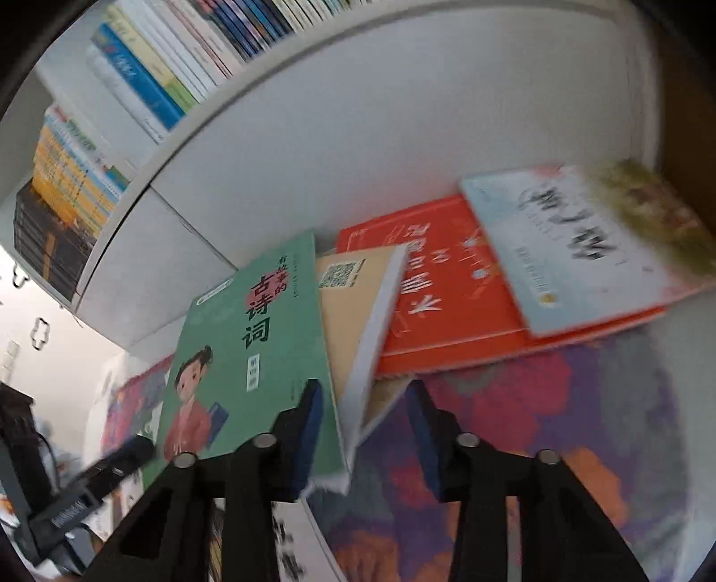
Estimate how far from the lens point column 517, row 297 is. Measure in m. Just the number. 0.133
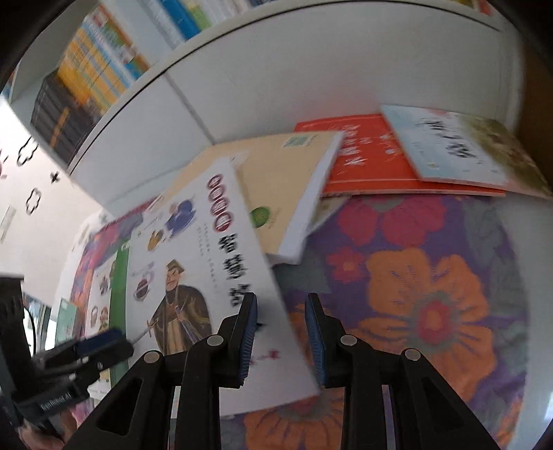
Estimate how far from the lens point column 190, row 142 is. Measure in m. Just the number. 0.304
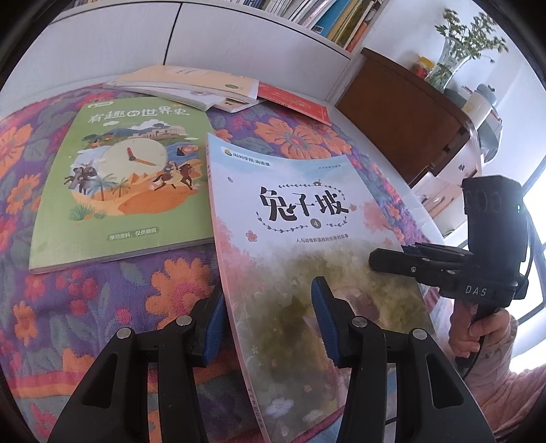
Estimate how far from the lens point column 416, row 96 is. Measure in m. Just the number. 0.344
